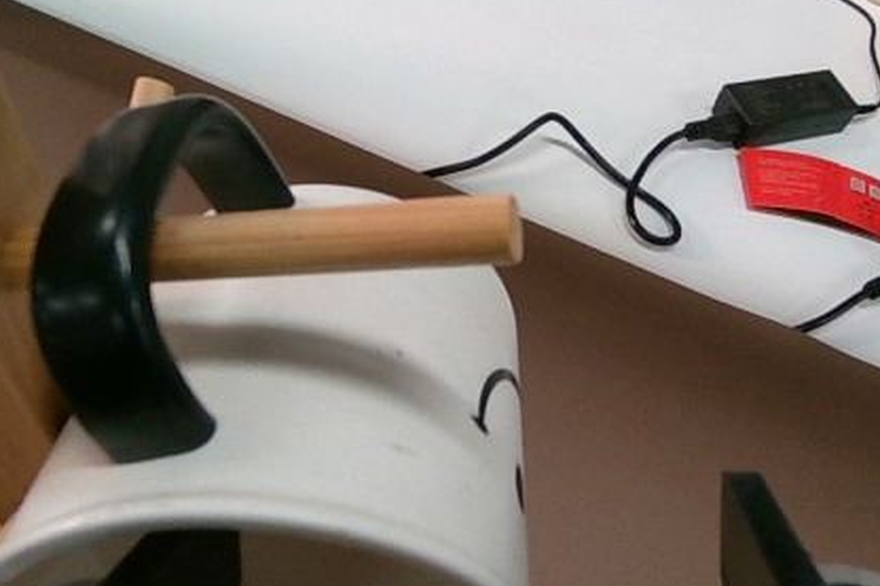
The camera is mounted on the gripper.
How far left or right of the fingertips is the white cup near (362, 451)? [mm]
16 to the left
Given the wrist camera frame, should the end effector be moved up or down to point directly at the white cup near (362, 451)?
up
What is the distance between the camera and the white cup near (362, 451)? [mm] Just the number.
123
